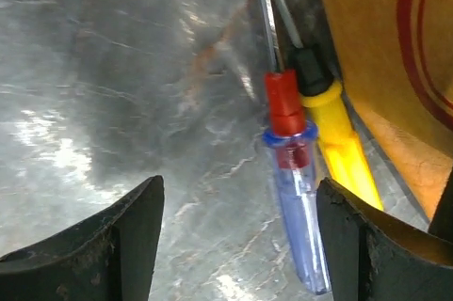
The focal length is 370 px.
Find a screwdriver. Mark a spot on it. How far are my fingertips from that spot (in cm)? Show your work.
Where the fingertips would meet: at (239, 187), depth ~ 14.9 cm
Screwdriver: at (320, 90), depth ~ 15.0 cm
Ahead = object depth - fingertip depth = 15.0 - 14.9 = 0.1 cm
Right of the fingertips ~ 3.3 cm
Down from the fingertips ~ -3.9 cm
Distance = sqrt(ahead**2 + right**2 + down**2) = sqrt(0.1**2 + 3.3**2 + (-3.9)**2) = 5.1 cm
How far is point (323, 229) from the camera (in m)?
0.141
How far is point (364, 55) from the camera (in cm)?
12.1
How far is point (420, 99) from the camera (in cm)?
11.0
